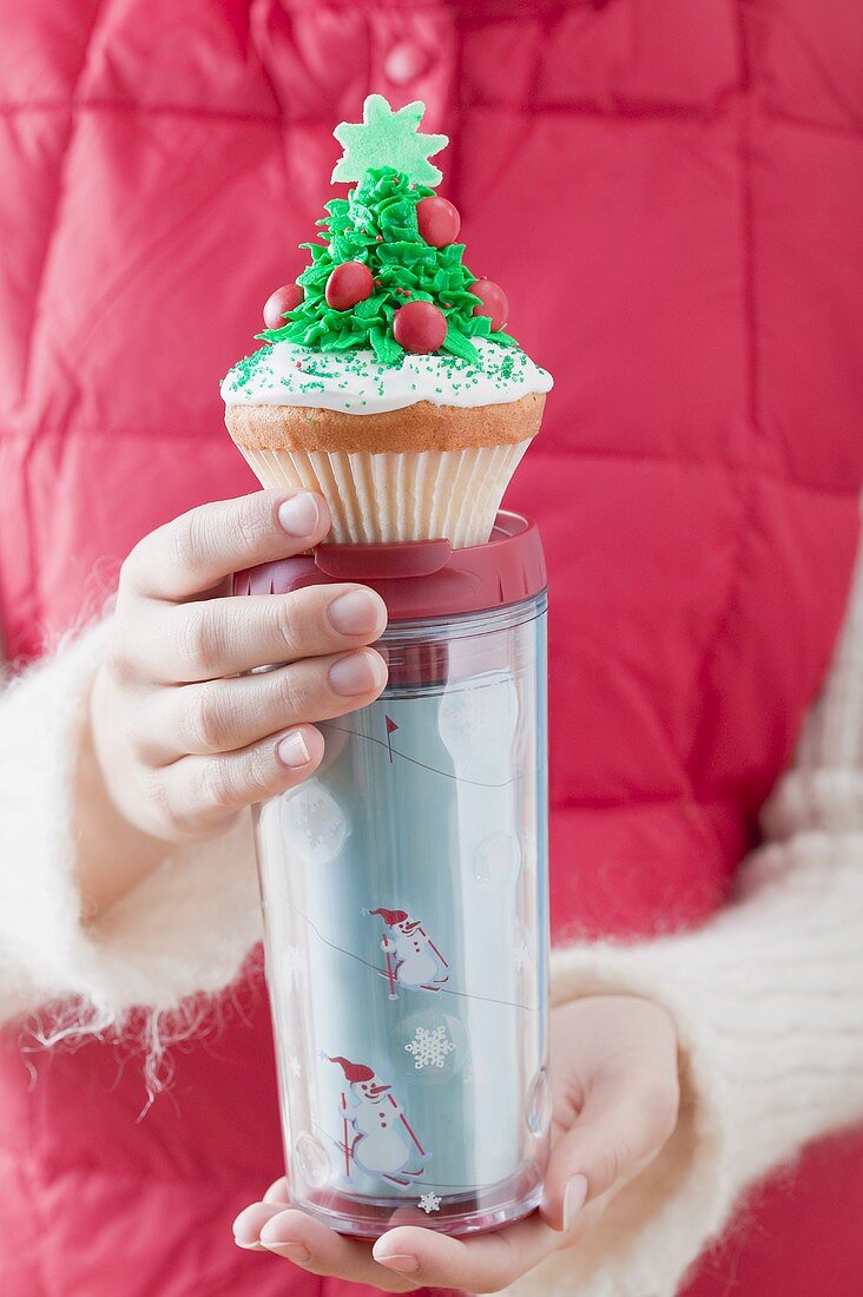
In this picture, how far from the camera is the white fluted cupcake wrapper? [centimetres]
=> 47.0 centimetres
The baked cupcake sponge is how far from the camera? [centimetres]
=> 46.4 centimetres
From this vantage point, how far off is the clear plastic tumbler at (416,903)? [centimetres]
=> 48.4 centimetres
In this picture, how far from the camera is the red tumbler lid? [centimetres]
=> 46.6 centimetres
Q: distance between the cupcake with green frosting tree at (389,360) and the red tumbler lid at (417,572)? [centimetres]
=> 5.6 centimetres
